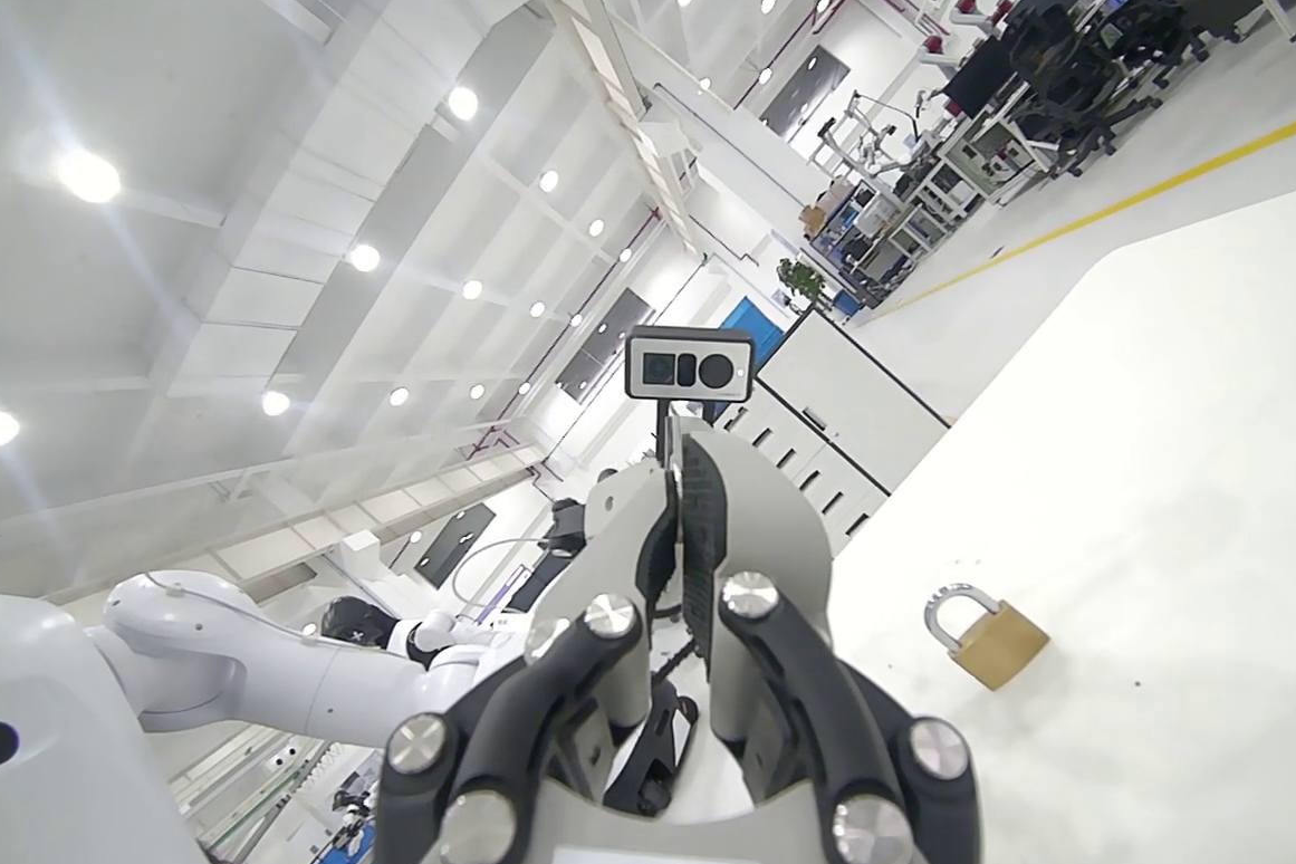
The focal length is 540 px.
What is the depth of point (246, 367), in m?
3.96
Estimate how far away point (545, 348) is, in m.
7.04
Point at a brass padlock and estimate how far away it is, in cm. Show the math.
Position in the image: (998, 645)
Edges: (955, 662), (1003, 602)
Apparent size = √((1003 - 955)² + (662 - 602)²) = 77 px
True size ≈ 4.3 cm
Distance = focal length · true size / apparent size = 540 · 4.3 / 77 = 30.2 cm
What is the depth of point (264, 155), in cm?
325.3
